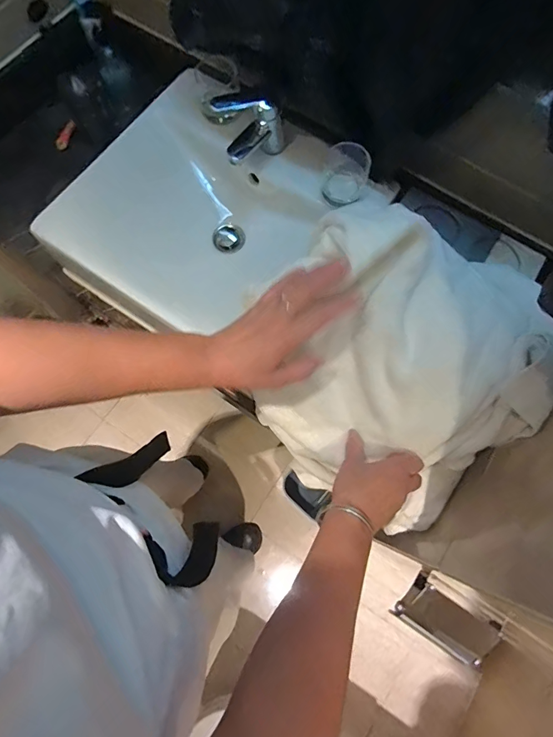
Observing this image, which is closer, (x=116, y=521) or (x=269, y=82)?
(x=116, y=521)

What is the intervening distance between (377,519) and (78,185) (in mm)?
694

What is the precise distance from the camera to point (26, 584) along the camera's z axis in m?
0.203

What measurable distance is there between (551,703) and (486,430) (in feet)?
2.859

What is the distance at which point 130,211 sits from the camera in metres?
0.785

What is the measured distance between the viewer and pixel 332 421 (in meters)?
0.534

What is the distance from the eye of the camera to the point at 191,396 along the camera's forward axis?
1316 mm

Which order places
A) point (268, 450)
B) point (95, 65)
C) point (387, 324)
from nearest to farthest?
point (387, 324)
point (95, 65)
point (268, 450)

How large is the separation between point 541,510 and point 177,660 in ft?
1.331

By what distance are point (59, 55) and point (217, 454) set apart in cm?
107.3

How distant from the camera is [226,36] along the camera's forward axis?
0.569m

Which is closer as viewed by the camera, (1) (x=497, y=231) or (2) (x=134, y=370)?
(2) (x=134, y=370)

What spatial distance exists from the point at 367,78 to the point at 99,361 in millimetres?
538

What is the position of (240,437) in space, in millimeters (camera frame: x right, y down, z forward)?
(-117, 225, 1334)

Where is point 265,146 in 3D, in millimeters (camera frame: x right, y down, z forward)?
(-18, -368, 677)

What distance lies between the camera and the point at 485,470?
52.3 centimetres

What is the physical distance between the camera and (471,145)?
619 mm

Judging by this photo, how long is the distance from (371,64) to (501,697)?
1.385 meters

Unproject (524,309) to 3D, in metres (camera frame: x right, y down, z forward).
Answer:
(0.295, -0.070, 0.487)

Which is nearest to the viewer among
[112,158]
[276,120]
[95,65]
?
[276,120]

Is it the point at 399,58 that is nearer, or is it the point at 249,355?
the point at 249,355

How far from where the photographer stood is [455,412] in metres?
0.471

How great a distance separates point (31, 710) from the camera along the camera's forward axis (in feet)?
0.550
